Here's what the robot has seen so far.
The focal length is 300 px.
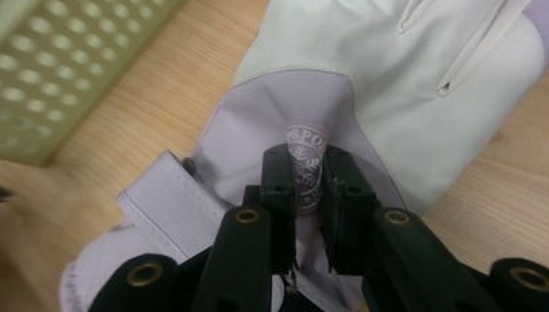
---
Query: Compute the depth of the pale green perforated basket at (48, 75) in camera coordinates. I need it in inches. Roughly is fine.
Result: roughly 8in
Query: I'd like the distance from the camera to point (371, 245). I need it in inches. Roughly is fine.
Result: roughly 3in
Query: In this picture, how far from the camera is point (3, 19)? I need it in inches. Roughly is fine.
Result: roughly 7in
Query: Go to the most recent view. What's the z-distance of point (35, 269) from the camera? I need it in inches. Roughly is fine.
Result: roughly 8in
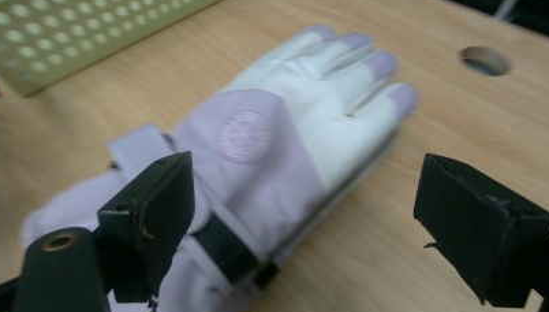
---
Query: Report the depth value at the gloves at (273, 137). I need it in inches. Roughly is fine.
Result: roughly 6in
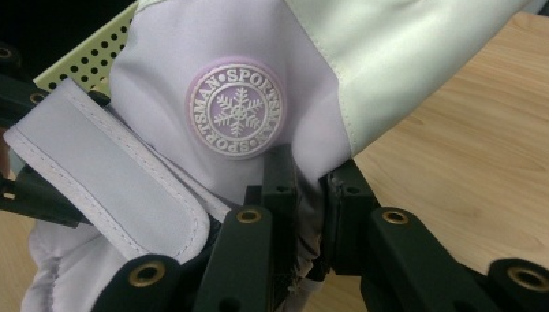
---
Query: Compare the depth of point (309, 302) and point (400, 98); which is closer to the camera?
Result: point (400, 98)
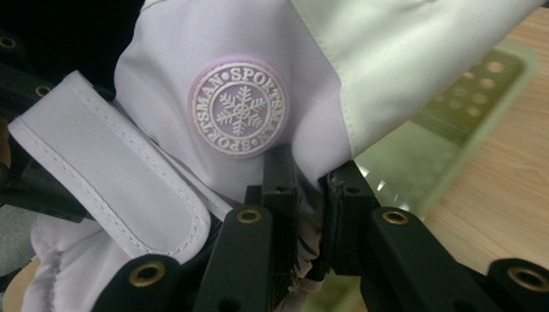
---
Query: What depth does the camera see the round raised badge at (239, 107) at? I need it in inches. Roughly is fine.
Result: roughly 3in
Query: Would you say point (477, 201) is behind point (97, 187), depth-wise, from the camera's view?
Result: yes
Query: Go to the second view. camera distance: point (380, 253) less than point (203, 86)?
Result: yes
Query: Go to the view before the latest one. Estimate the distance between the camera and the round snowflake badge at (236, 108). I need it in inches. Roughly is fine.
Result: roughly 3in
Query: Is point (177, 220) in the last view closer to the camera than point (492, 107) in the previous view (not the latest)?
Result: yes
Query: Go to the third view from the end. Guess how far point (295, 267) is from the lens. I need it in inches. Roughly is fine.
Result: roughly 7in
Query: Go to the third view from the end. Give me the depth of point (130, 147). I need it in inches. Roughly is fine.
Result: roughly 6in
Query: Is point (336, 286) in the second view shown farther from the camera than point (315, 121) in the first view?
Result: yes
